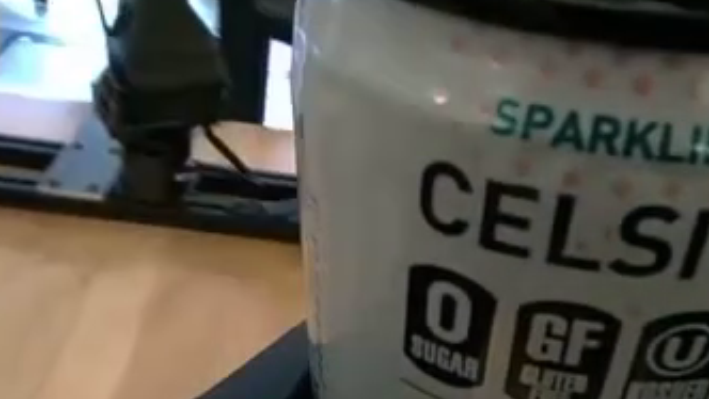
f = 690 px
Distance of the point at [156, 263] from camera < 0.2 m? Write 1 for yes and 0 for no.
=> 0
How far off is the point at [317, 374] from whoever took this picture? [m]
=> About 0.08 m from the camera.
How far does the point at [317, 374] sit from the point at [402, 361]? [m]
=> I'd say 0.02 m.
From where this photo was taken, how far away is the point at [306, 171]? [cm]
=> About 7 cm from the camera.
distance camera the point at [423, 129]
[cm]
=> 5 cm from the camera.
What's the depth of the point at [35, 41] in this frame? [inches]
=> The camera is 106 in from the point at [35, 41].
